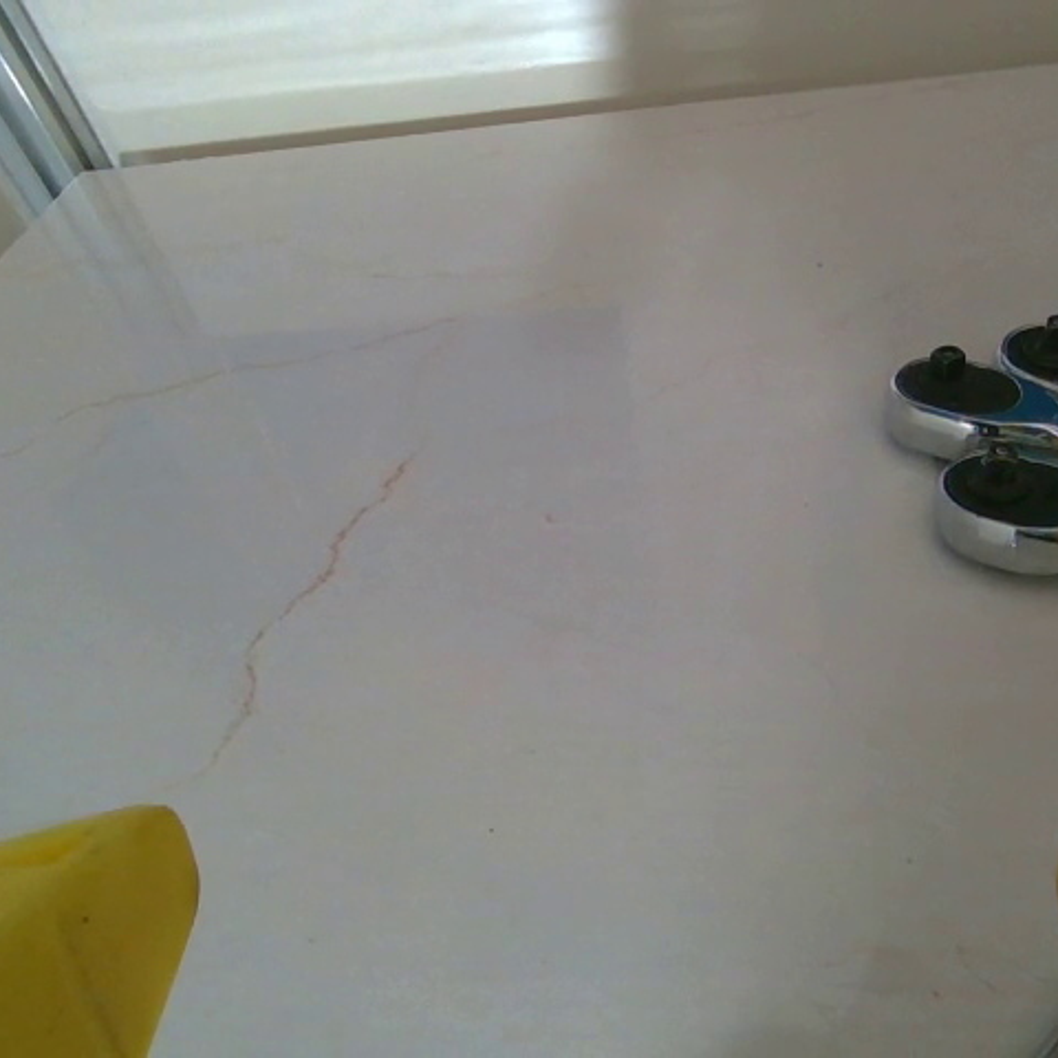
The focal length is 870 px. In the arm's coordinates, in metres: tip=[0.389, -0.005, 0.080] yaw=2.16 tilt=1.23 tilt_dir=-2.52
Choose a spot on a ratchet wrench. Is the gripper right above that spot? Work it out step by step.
Ratchet wrench: pixel (953, 406)
Where the gripper would land: (663, 1024)
Offset right in the image ≈ 0.077 m
Offset up in the image ≈ 0.124 m
Image right, in the arm's axes = (cos(yaw), sin(yaw)) = (cos(2.16), sin(2.16)) = (-0.556, 0.831)
Image up, in the arm's axes = (-sin(yaw), cos(yaw)) = (-0.831, -0.556)
Move = offset right · image right + offset up · image up = 0.077 · (-0.556, 0.831) + 0.124 · (-0.831, -0.556) = (-0.146, -0.005) m
Goal = tip + move = (0.389, -0.005) + (-0.146, -0.005) = (0.243, -0.010) m
Distance to move = √((-0.146)² + (-0.005)²) = 0.146 m
Lined up (within 0.02 m)? 0.146 ≥ 0.02, so no
